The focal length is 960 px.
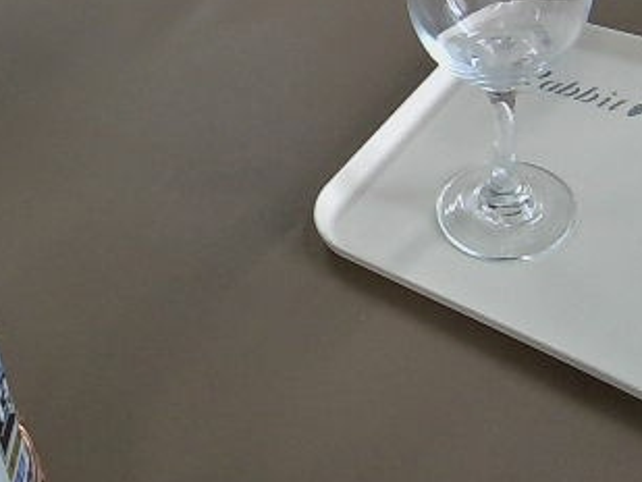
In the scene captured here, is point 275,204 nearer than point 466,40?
No

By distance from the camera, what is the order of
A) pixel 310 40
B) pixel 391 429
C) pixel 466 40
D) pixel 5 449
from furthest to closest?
pixel 310 40 → pixel 391 429 → pixel 466 40 → pixel 5 449

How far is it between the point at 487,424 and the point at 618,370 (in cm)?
6.3

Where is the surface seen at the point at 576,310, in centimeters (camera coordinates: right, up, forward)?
(12.0, -3.2, 47.4)

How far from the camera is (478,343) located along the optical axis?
47.1 cm

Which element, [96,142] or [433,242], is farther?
[96,142]

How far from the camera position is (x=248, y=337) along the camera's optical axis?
49.2cm

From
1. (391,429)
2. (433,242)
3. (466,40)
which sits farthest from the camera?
(433,242)

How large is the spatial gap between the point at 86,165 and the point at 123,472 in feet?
0.722

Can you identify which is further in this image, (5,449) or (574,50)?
(574,50)

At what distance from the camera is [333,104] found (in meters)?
0.600

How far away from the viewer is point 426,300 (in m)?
0.492

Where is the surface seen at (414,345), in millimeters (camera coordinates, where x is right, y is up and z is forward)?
(44, -50, 475)

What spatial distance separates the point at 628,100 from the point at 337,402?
0.248 metres

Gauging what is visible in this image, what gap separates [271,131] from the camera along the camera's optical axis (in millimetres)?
591

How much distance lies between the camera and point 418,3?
0.405 meters

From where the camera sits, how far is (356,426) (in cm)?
45.1

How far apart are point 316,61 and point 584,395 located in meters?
0.288

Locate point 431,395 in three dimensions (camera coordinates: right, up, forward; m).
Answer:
(0.049, -0.070, 0.456)

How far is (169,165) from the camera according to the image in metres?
0.585

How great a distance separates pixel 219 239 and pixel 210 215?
22mm

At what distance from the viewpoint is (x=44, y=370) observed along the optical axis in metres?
0.496

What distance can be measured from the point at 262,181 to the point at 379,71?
0.115 m
